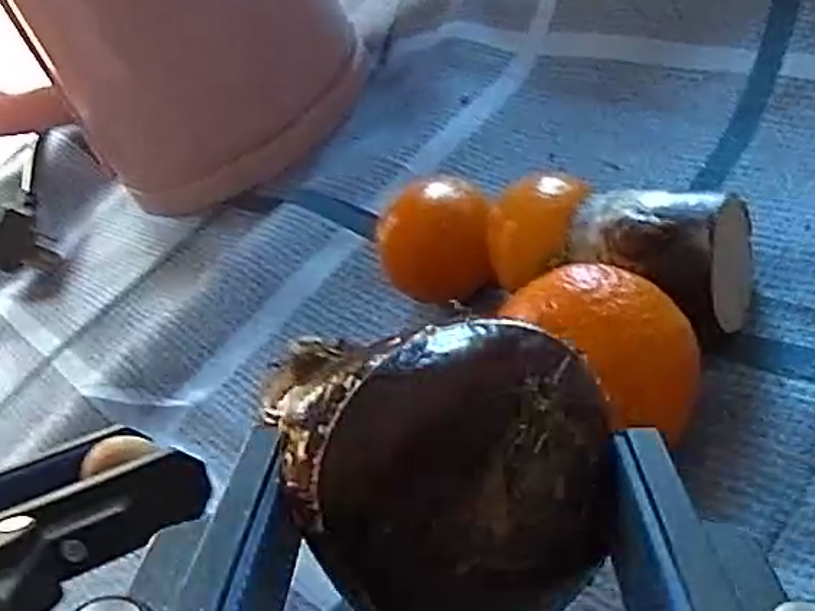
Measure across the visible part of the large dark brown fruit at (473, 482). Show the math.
Physical span ≈ 4.0 cm
Endpoints: (291, 510), (611, 461)
Span in pixels = sqrt((611 - 291)^2 + (510 - 461)^2) = 324 px
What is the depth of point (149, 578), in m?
0.089
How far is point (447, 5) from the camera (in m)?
0.398
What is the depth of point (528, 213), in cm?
23.1
